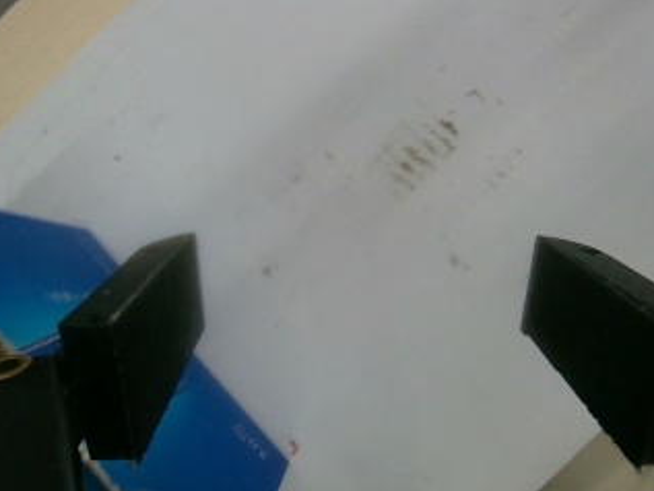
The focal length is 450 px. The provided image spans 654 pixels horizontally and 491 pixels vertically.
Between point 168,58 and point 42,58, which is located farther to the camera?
point 42,58

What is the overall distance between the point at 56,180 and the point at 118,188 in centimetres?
5.5

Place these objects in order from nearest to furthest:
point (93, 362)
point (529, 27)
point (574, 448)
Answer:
point (93, 362) → point (574, 448) → point (529, 27)

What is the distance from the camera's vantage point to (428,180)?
1.137ft

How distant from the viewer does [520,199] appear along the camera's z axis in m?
0.341

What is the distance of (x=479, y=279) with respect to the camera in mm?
339

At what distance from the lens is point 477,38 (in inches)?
13.85

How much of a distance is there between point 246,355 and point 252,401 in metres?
0.035

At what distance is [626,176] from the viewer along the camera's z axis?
338 mm

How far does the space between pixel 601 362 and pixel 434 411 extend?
10.91 inches

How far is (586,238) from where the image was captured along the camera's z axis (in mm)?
337

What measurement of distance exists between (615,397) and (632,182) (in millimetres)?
325

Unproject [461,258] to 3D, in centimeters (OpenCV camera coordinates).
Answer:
(10.2, 1.0, 34.1)

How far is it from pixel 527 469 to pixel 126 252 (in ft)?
1.140

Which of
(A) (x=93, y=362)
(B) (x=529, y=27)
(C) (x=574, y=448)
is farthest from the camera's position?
(B) (x=529, y=27)

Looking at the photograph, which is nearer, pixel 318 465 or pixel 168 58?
pixel 318 465

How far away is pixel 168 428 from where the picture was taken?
9.45 inches

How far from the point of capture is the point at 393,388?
1.108 ft

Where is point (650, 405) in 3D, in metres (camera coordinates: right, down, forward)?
(0.050, 0.025, 0.069)

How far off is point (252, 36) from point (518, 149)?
0.230m

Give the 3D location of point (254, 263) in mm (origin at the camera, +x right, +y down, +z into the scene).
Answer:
(-56, 14, 350)

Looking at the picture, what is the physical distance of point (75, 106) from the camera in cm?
36.9

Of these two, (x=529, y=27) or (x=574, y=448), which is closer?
(x=574, y=448)
